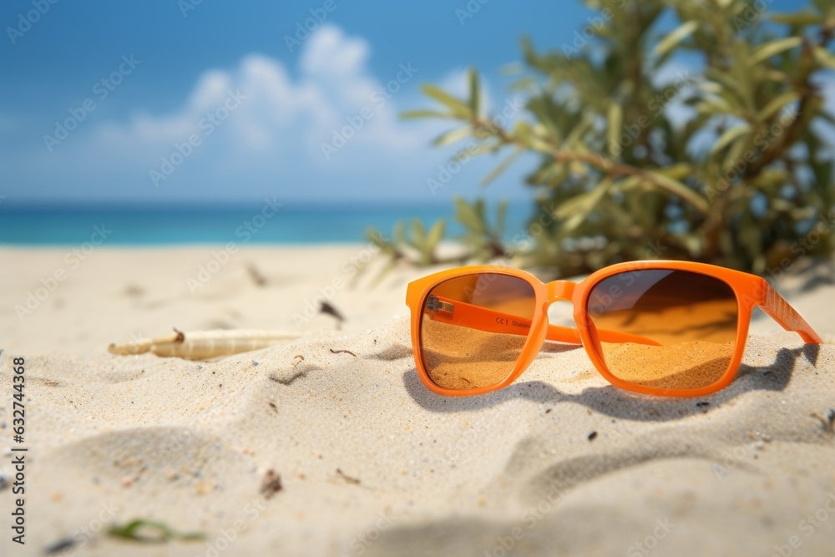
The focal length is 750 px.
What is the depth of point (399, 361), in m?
0.31
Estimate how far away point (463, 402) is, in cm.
27.9
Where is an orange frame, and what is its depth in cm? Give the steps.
Location: (589, 334)
Edges: (412, 324), (800, 317)
Apparent span = sqrt((800 - 412)**2 + (324 - 317)**2) = 388 px
True span ~ 14.3 cm
Depth = focal length * true span / apparent span = 750 * 14.3 / 388 = 27.6 cm
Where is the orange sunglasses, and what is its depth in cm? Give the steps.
Location: (609, 321)
Edges: (412, 327), (803, 321)
Apparent span = sqrt((803 - 412)**2 + (327 - 321)**2) = 391 px
True span ~ 15.0 cm
Depth = focal length * true span / apparent span = 750 * 15.0 / 391 = 28.8 cm
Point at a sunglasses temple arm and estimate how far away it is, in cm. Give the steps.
Location: (514, 323)
Edges: (424, 310), (660, 345)
Apparent span = sqrt((660 - 424)**2 + (345 - 310)**2) = 239 px
True span ~ 9.8 cm
Depth = focal length * true span / apparent span = 750 * 9.8 / 239 = 30.8 cm
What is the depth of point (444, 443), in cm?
25.5
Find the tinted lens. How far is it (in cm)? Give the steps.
Location: (665, 327)
Edges: (589, 312), (734, 341)
Apparent span = sqrt((734 - 589)**2 + (341 - 312)**2) = 148 px
True span ~ 5.6 cm
Depth = focal length * true span / apparent span = 750 * 5.6 / 148 = 28.4 cm
